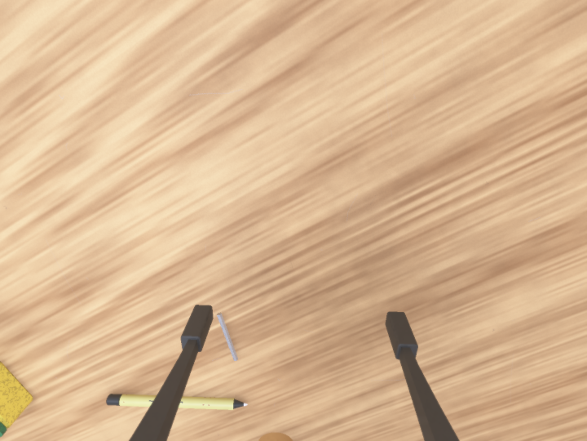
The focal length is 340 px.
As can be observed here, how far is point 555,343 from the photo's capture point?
9.52 inches

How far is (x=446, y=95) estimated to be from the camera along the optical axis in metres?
0.180

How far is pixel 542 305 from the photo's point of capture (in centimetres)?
23.0

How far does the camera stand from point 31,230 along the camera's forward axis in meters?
0.217

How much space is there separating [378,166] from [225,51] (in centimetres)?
10.4

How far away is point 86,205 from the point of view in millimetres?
209

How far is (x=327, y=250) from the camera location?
8.56 inches

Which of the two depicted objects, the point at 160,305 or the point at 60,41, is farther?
the point at 160,305

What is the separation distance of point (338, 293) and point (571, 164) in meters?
0.157

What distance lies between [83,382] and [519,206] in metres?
0.341

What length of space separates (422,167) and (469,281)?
0.088 meters

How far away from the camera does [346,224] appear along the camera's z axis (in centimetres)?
21.0

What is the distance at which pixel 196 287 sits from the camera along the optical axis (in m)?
0.230

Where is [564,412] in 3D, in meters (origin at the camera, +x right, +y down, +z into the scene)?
(0.217, 0.154, 0.268)

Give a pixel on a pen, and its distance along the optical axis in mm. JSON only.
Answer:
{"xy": [184, 403], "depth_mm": 264}

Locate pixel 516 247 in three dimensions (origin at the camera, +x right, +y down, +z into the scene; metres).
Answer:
(0.142, 0.017, 0.213)

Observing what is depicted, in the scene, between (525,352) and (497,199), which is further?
(525,352)

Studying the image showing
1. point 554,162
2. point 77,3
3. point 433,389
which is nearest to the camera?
point 77,3
